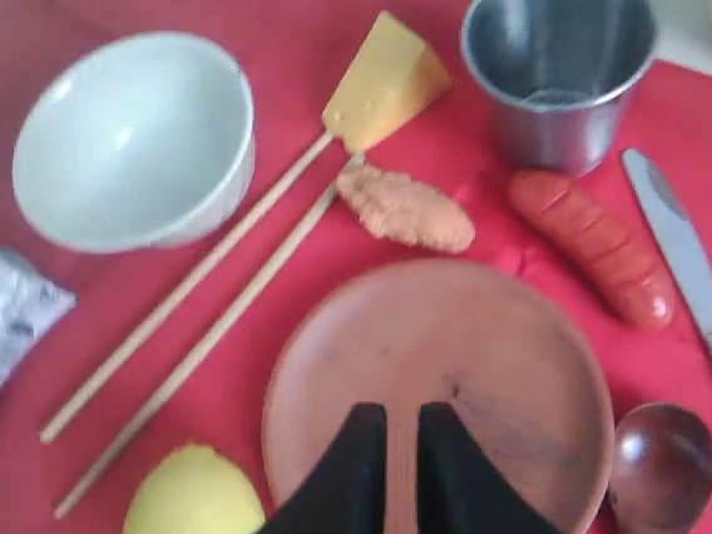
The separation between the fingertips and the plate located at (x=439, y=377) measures sixteen centimetres.
